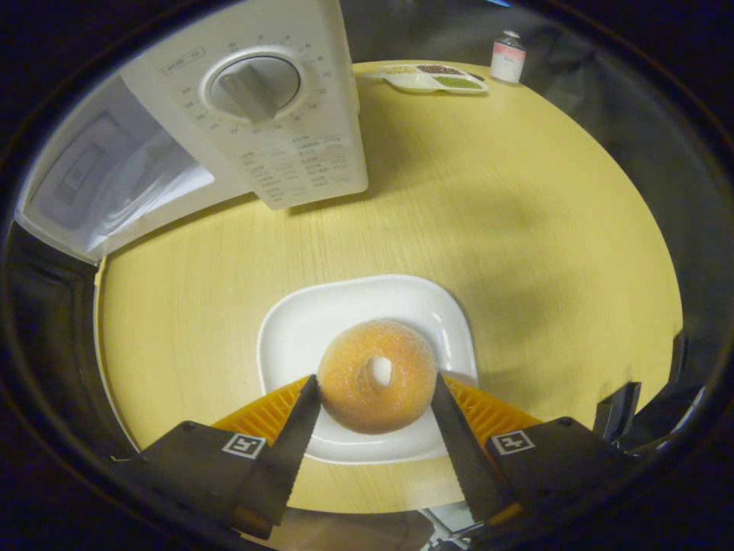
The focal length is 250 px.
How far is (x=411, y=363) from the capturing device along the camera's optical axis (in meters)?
0.131

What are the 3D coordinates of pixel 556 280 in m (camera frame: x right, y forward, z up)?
(0.168, 0.169, -0.004)

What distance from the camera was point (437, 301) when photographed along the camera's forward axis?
17.5cm

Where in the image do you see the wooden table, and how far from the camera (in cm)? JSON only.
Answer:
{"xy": [532, 230], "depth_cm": 18.4}

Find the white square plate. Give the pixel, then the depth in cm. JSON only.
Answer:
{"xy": [312, 322], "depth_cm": 18.5}

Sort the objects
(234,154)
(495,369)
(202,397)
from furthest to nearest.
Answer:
1. (202,397)
2. (495,369)
3. (234,154)

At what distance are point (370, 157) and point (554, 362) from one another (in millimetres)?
285

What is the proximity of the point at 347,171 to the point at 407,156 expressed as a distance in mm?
91

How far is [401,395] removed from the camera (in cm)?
12.2

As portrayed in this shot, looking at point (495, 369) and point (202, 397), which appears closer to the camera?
point (495, 369)

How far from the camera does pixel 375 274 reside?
0.191m

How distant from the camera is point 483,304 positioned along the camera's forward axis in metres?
0.175

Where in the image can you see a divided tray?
[430,79]

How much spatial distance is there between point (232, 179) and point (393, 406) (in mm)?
245

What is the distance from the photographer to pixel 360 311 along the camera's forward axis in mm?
182

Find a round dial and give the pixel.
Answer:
[254,86]

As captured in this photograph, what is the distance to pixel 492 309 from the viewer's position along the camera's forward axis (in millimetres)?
173

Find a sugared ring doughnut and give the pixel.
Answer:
(378, 376)

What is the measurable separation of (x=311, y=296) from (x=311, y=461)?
6.74 inches

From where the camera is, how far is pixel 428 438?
0.142m

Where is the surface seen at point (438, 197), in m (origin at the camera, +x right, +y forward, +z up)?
(0.065, 0.204, 0.081)

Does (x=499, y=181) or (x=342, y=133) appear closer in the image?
(x=342, y=133)

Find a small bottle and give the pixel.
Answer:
(508,57)
